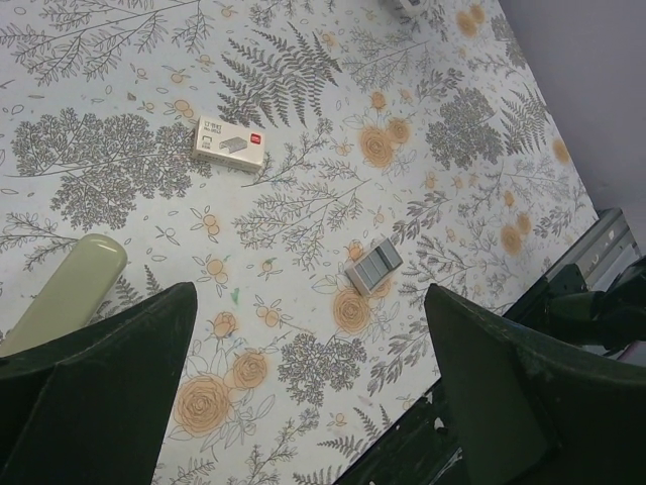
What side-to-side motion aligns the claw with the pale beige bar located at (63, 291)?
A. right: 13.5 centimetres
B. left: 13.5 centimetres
B

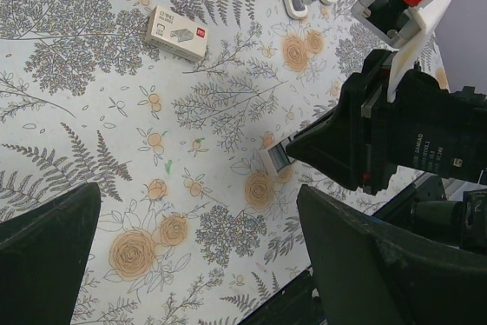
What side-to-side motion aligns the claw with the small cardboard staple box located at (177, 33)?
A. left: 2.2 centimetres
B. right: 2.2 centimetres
A

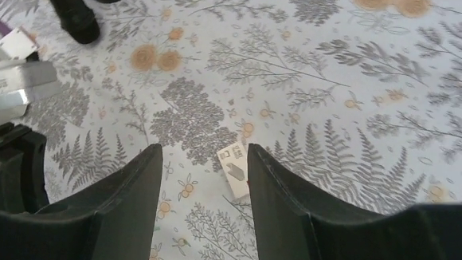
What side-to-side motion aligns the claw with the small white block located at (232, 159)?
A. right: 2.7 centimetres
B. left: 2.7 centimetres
A

